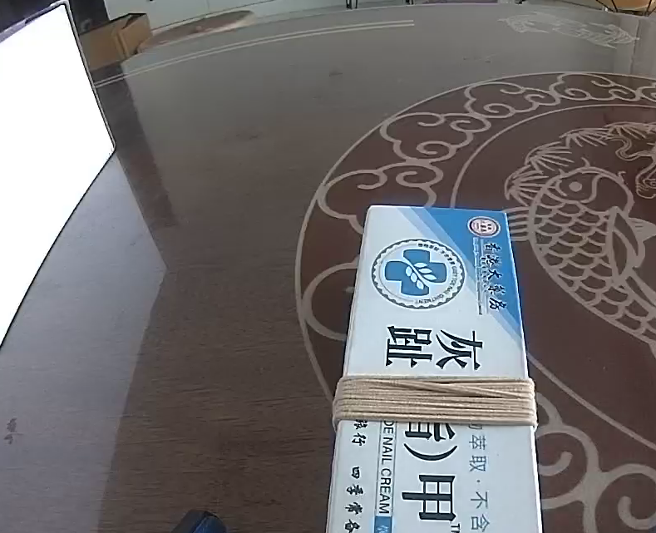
Quick one: the spot at (559, 278) or the spot at (360, 220), which is farther out from the camera?
The spot at (360, 220)

How much distance separates the camera from the spot at (525, 218)?
180mm

Range to the spot at (412, 40)?
354mm

Can you tell how far the spot at (189, 500) is from the camera?
121mm

So how far is the spot at (653, 135) from the spot at (559, 278)?
134mm

Looking at this photo, what's the depth of the spot at (653, 135)?
221mm

Tell me the distance between the camera and the spot at (587, 60).
305mm

